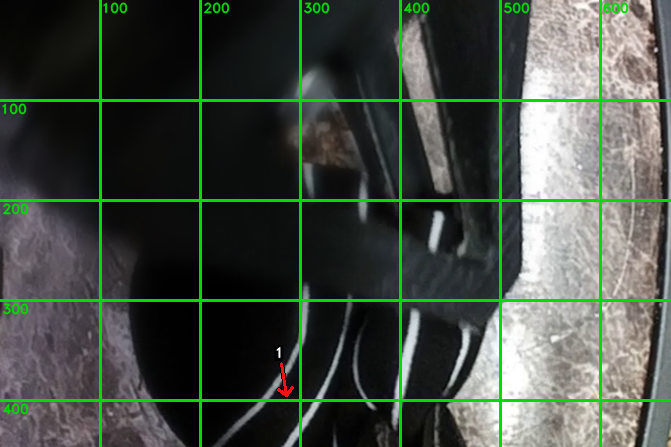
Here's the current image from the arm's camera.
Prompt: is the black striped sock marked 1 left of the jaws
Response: yes

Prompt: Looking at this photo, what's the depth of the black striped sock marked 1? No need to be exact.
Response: 9 cm

